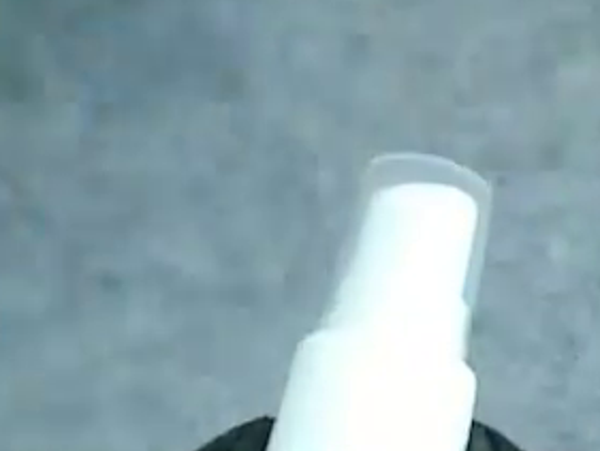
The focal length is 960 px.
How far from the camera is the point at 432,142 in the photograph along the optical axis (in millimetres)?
198

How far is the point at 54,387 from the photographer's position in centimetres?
21.1

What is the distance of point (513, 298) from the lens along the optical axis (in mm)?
205

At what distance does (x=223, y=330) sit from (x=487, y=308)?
0.057 m

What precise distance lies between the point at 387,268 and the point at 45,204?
102mm

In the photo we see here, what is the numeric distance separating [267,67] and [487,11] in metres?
0.045

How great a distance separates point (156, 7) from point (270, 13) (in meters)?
0.022

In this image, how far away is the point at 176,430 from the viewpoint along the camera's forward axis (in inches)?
8.37

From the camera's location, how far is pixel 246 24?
194mm

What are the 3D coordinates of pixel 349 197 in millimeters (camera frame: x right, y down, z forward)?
(10, -6, 201)

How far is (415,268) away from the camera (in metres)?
0.121

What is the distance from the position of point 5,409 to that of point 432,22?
121 millimetres

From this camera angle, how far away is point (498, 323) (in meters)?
0.207

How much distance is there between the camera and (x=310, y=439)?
113 mm

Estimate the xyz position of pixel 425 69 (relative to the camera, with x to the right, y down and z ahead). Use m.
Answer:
(0.025, -0.032, 0.195)

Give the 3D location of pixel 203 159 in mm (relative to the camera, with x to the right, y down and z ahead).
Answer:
(-19, -13, 200)

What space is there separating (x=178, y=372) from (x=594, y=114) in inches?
4.09

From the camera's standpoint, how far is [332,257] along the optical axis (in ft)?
0.668
